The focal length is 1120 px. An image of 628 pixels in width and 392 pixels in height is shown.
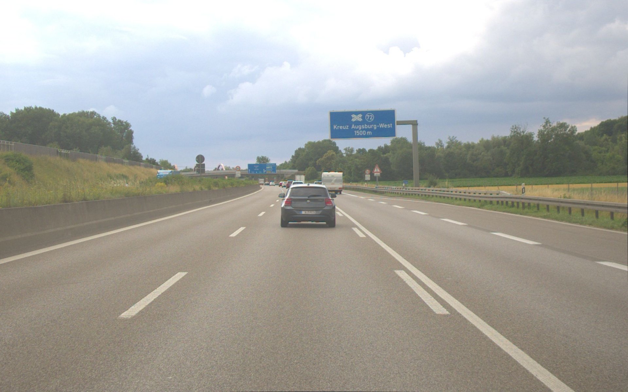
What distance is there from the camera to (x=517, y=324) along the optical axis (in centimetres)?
1185

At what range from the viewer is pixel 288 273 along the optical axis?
18.2m

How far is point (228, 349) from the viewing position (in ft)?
33.3

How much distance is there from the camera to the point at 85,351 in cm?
985

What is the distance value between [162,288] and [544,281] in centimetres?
577

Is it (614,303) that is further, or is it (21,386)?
(614,303)

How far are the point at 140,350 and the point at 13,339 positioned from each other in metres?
1.44

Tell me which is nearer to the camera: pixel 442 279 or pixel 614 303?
pixel 614 303

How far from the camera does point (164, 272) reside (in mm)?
18290

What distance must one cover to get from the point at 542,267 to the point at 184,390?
12164 millimetres

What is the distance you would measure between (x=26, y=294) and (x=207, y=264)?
18.2 feet

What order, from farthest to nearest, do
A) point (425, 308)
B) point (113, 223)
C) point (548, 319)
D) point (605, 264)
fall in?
1. point (113, 223)
2. point (605, 264)
3. point (425, 308)
4. point (548, 319)

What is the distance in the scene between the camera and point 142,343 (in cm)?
1043

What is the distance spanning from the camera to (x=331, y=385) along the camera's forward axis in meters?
8.28

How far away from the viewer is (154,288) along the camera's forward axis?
15.5 meters

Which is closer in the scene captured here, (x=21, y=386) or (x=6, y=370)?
(x=21, y=386)

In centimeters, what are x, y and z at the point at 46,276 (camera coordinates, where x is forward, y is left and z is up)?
(1754, 416, -132)

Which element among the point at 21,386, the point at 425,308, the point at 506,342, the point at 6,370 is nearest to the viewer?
the point at 21,386

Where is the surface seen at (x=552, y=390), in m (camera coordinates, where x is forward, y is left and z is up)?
(8.13, -1.75, -1.44)

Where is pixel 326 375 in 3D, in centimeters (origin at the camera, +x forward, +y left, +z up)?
(872, -11, -142)

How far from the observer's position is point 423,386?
832 cm

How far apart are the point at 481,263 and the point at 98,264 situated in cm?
692

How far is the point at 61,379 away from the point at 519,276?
10.5 m
